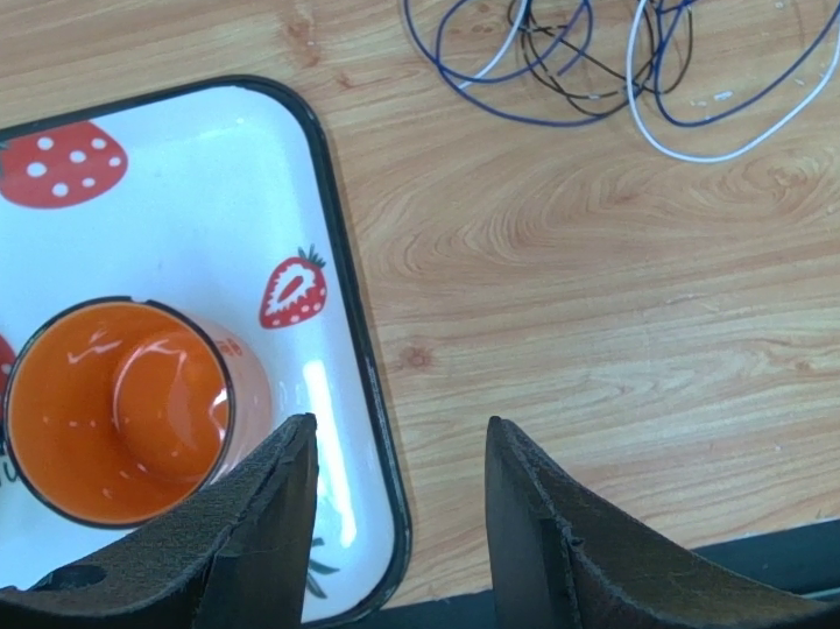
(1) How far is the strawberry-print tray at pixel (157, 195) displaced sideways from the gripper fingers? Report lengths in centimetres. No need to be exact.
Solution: 12 left
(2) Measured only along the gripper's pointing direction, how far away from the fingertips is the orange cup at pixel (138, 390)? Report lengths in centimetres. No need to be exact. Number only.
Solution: 13
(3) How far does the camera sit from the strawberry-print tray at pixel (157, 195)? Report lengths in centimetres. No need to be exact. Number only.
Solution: 37
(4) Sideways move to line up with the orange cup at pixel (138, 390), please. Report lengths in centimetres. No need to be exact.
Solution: 13 left
